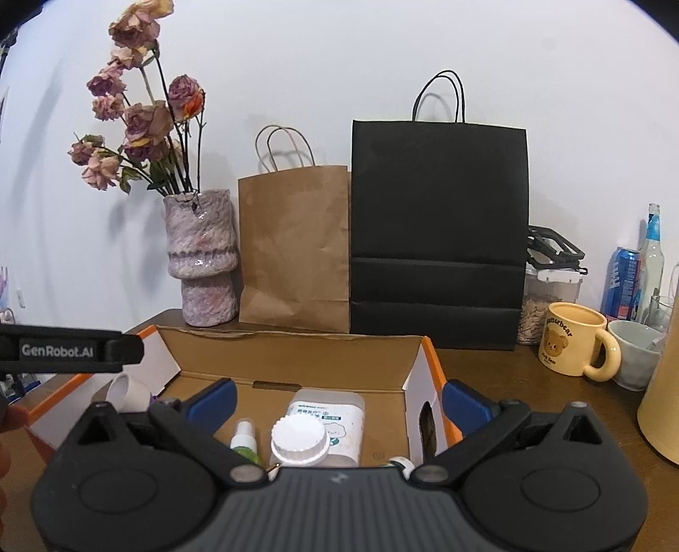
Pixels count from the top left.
estimated depth of the white ribbed cap seen at (x=299, y=442) - 211 mm.
closest between the box seen at (x=296, y=352) and the small green spray bottle seen at (x=244, y=439) - The small green spray bottle.
3D dist the small green spray bottle seen at (x=244, y=439) to the mug seen at (x=570, y=344) - 406 mm.
